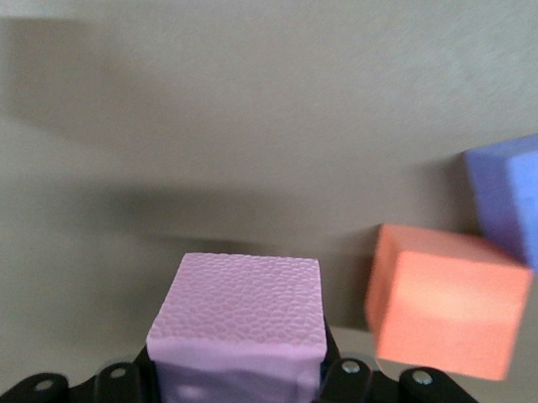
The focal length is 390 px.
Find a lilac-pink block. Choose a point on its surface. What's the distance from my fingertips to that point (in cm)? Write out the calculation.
Where the fingertips would meet: at (245, 332), depth ≈ 16.4 cm
Lilac-pink block: at (235, 339), depth ≈ 11.7 cm
Forward = object depth - fingertip depth = 11.7 - 16.4 = -4.7 cm
Right of the fingertips ≈ 0.0 cm
Down from the fingertips ≈ -1.5 cm
Straight-line distance = sqrt(forward^2 + right^2 + down^2) = sqrt((-4.7)^2 + 0.0^2 + (-1.5)^2) = 4.9 cm
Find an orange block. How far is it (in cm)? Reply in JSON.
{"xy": [448, 295], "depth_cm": 18.4}
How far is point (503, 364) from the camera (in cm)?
18.6
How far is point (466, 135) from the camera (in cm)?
22.8
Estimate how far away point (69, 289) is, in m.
0.280
